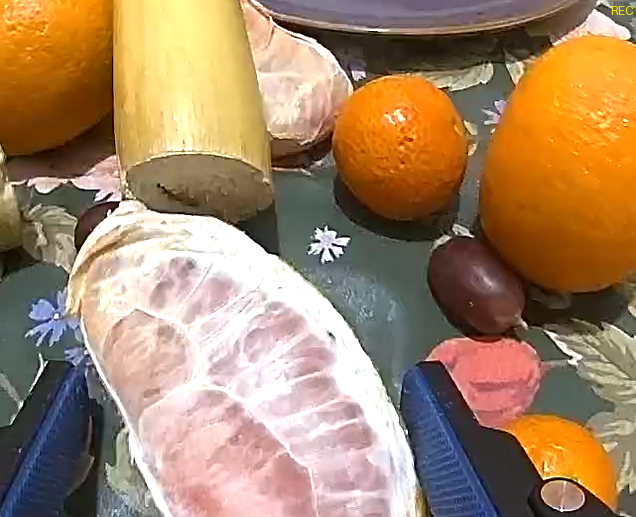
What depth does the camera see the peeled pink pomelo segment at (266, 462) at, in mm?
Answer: 104 millimetres.
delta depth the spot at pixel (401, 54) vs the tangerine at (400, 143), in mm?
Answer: 55 millimetres.
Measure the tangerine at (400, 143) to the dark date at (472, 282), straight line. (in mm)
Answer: 37 millimetres.
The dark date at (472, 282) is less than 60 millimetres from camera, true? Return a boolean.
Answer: False
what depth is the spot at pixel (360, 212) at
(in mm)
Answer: 162 millimetres.
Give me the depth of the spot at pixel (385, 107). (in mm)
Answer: 148 millimetres.
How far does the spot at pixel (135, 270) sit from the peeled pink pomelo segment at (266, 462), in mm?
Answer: 47 millimetres.
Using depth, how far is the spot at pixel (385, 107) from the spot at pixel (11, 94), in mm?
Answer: 98 millimetres.
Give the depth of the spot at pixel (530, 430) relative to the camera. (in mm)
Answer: 106 millimetres.
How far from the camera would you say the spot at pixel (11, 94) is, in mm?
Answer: 144 millimetres.
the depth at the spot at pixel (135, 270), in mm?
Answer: 122 millimetres.
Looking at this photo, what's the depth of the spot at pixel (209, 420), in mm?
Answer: 108 millimetres.
